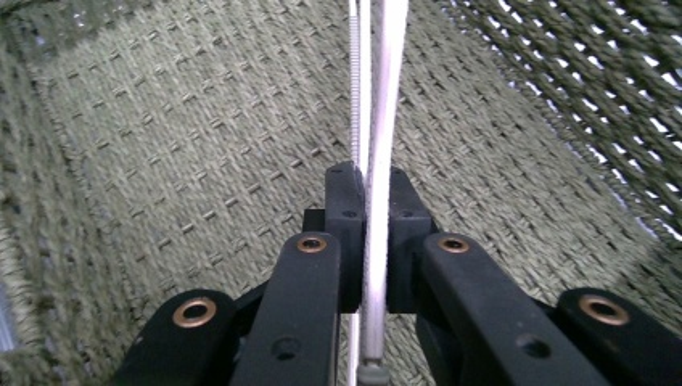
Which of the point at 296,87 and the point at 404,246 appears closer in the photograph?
the point at 404,246

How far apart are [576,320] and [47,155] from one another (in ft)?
0.731

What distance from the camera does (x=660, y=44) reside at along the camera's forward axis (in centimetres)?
14.3

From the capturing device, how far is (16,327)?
103 millimetres

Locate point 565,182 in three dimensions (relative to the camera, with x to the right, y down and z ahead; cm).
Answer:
(12.6, -0.6, 19.6)

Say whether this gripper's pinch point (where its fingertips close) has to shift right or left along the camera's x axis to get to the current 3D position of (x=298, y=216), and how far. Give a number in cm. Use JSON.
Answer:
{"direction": "left", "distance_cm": 3.3}

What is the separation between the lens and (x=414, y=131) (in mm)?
203

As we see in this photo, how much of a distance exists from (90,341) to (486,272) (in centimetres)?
14.0

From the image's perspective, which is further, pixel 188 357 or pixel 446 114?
pixel 446 114

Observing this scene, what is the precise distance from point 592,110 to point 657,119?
0.093ft

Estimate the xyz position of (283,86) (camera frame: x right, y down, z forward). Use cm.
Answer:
(-3.5, -6.5, 21.1)

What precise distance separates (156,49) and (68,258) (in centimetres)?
14.0

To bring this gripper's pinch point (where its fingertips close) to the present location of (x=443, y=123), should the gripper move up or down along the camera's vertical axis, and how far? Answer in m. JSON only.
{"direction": "up", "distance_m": 0.049}

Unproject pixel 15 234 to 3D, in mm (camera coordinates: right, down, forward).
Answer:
(-114, 14, 121)

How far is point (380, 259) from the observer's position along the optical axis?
0.080 metres

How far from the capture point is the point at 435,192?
192 mm

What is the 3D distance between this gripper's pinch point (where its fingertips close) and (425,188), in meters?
0.088

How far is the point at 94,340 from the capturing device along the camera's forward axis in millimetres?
130

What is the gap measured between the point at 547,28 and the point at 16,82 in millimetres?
283

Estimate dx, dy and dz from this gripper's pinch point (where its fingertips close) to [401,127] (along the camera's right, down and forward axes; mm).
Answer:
(25, -46, 90)

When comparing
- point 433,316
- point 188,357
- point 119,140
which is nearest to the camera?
point 188,357

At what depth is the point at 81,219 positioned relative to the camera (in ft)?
0.555

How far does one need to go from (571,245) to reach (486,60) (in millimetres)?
120

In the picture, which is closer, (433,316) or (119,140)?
(433,316)

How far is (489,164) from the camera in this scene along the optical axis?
19.8 cm

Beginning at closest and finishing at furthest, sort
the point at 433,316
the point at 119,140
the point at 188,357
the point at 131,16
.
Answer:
1. the point at 188,357
2. the point at 433,316
3. the point at 119,140
4. the point at 131,16

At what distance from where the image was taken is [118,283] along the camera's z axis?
17.0cm
